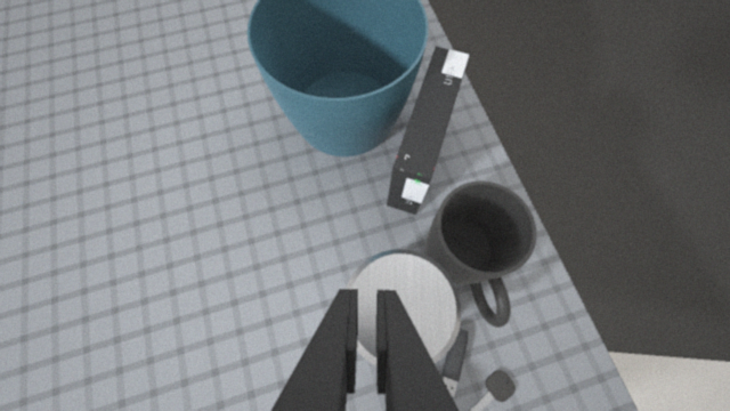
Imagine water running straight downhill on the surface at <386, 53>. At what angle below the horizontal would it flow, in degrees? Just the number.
80
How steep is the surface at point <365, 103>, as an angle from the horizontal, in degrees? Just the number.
88
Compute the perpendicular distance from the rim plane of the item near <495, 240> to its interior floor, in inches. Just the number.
3.1
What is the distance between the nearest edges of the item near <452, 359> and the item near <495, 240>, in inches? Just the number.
0.8
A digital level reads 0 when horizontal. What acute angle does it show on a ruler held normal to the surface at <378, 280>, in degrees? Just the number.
90
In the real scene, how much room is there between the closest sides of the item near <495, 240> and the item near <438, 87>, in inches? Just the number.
0.6
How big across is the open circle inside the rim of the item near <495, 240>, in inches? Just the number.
2.7
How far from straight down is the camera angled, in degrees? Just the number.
20
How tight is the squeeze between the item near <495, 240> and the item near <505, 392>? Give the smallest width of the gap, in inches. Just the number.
1.9
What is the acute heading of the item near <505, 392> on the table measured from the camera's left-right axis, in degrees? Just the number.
37
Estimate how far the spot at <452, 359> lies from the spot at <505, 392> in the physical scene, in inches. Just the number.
2.0
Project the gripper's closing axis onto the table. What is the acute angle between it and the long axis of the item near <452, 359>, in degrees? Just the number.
72
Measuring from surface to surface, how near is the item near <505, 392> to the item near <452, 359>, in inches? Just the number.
0.6
